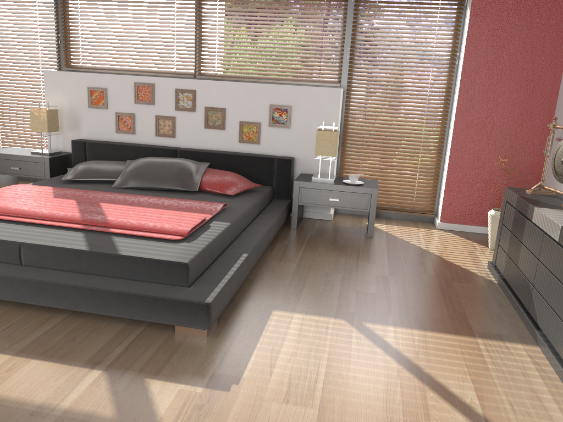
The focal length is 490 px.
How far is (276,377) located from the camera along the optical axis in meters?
2.04

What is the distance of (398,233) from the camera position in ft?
14.0

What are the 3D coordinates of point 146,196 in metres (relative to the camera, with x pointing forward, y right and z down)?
(3.52, -0.98, -0.11)

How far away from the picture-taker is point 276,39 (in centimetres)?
455

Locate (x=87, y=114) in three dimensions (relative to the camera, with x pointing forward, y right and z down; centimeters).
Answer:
(477, -190, -95)

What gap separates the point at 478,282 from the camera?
3233mm

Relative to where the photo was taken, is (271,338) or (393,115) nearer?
(271,338)

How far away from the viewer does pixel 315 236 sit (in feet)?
13.2

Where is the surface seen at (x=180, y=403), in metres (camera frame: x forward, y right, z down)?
(1.83, -0.38, 0.72)

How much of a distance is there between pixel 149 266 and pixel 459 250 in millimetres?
2540

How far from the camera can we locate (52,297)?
2388 millimetres

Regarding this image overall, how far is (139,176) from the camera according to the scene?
3926mm

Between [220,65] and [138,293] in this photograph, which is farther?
[220,65]

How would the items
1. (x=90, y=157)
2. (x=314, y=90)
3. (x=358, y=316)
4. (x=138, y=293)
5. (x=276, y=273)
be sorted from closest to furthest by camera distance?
(x=138, y=293) < (x=358, y=316) < (x=276, y=273) < (x=314, y=90) < (x=90, y=157)

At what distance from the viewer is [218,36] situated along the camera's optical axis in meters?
4.65

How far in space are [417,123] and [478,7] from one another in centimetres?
107

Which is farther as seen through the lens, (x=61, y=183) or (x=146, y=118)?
(x=146, y=118)

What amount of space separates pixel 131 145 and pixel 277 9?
73.5 inches

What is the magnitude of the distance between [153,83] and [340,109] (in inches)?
69.6

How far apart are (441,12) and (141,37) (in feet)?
9.25

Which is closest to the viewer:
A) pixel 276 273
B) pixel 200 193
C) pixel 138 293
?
pixel 138 293

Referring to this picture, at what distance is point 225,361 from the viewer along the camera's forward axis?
2.13 metres

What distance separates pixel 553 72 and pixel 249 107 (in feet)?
8.51
